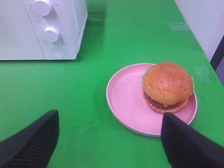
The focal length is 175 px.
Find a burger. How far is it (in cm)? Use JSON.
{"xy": [167, 85], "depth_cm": 33.4}
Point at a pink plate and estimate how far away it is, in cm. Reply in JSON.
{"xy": [126, 101], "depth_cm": 42.3}
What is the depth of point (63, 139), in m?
0.366
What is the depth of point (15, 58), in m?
0.519
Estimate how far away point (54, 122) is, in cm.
10.6
